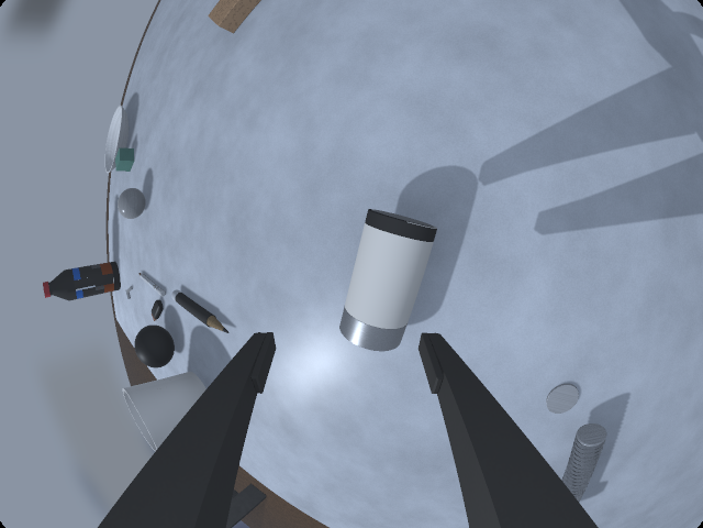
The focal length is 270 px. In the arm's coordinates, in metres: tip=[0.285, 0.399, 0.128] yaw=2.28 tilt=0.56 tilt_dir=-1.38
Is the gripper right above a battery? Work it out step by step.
Battery: pixel (386, 279)
Spot straight below the gripper: (384, 311)
Gap right in the picture: about 0.001 m
Gap up in the picture: about 0.015 m
Picture right, in the arm's axes = (cos(yaw), sin(yaw)) = (cos(2.28), sin(2.28)) = (-0.651, 0.759)
Picture up, in the arm's axes = (-sin(yaw), cos(yaw)) = (-0.759, -0.651)
Move = gap right * picture right + gap up * picture up = 0.001 * (-0.651, 0.759) + 0.015 * (-0.759, -0.651) = (-0.012, -0.009) m
Target = tip + move = (0.285, 0.399) + (-0.012, -0.009) = (0.273, 0.390) m
Length of the move = sqrt((-0.012)^2 + (-0.009)^2) = 0.015 m
Lined up (within 0.02 m)? 0.015 < 0.02, so yes
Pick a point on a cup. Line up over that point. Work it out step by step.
Cup: pixel (163, 404)
Spot straight below the gripper: (384, 311)
Gap right in the picture: about -0.229 m
Gap up in the picture: about -0.147 m
Picture right, in the arm's axes = (cos(yaw), sin(yaw)) = (cos(2.28), sin(2.28)) = (-0.651, 0.759)
Picture up, in the arm's axes = (-sin(yaw), cos(yaw)) = (-0.759, -0.651)
Move = gap right * picture right + gap up * picture up = -0.229 * (-0.651, 0.759) + (-0.147) * (-0.759, -0.651) = (0.261, -0.078) m
Target = tip + move = (0.285, 0.399) + (0.261, -0.078) = (0.546, 0.321) m
Length of the move = sqrt(0.261^2 + (-0.078)^2) = 0.272 m
Lined up before moving (within 0.02 m)? 0.272 >= 0.02, so no
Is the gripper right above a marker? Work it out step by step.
Marker: pixel (197, 310)
Spot straight below the gripper: (384, 311)
Gap right in the picture: about -0.195 m
Gap up in the picture: about -0.043 m
Picture right, in the arm's axes = (cos(yaw), sin(yaw)) = (cos(2.28), sin(2.28)) = (-0.651, 0.759)
Picture up, in the arm's axes = (-sin(yaw), cos(yaw)) = (-0.759, -0.651)
Move = gap right * picture right + gap up * picture up = -0.195 * (-0.651, 0.759) + (-0.043) * (-0.759, -0.651) = (0.160, -0.120) m
Target = tip + move = (0.285, 0.399) + (0.160, -0.120) = (0.445, 0.279) m
Length of the move = sqrt(0.160^2 + (-0.120)^2) = 0.200 m
Lined up (within 0.02 m)? 0.200 >= 0.02, so no
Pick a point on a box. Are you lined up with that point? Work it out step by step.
Box: pixel (232, 13)
Spot straight below the gripper: (384, 311)
Gap right in the picture: about -0.152 m
Gap up in the picture: about 0.245 m
Picture right, in the arm's axes = (cos(yaw), sin(yaw)) = (cos(2.28), sin(2.28)) = (-0.651, 0.759)
Picture up, in the arm's axes = (-sin(yaw), cos(yaw)) = (-0.759, -0.651)
Move = gap right * picture right + gap up * picture up = -0.152 * (-0.651, 0.759) + 0.245 * (-0.759, -0.651) = (-0.087, -0.275) m
Target = tip + move = (0.285, 0.399) + (-0.087, -0.275) = (0.198, 0.124) m
Length of the move = sqrt((-0.087)^2 + (-0.275)^2) = 0.288 m
Lined up (within 0.02 m)? 0.288 >= 0.02, so no
